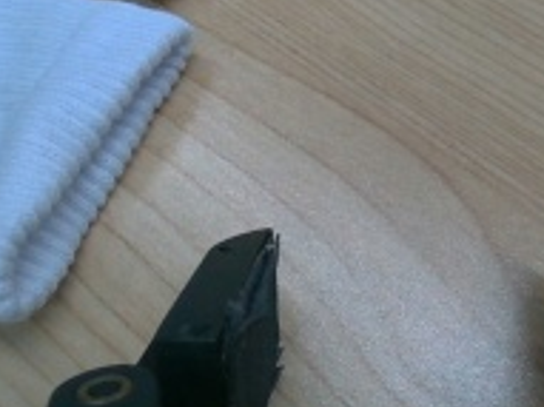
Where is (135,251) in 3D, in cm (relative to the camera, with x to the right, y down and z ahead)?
(-2.6, 1.0, 12.4)

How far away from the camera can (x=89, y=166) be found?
0.415 feet

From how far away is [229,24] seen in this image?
0.478 ft

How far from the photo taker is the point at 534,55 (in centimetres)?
12.9

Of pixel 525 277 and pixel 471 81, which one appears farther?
pixel 471 81

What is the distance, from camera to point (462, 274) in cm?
11.1

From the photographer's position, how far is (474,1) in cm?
13.8

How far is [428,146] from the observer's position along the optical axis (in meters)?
0.124

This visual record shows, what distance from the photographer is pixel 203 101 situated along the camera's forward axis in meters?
0.137

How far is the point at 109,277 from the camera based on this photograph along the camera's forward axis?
4.83 inches

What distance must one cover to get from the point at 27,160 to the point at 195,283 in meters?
0.055

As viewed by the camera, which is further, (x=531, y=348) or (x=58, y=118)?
(x=58, y=118)

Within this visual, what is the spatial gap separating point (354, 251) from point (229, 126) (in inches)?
1.52

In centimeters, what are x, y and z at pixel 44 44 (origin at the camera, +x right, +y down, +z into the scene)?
(-4.6, -3.2, 13.7)

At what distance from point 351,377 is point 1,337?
6.5 centimetres

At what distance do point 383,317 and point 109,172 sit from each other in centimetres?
6.1

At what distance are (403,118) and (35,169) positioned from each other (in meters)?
0.071

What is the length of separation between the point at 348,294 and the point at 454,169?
33 millimetres

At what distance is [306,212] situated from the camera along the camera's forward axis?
0.400 feet

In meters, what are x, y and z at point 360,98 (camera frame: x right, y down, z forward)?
(0.019, -0.022, 0.131)
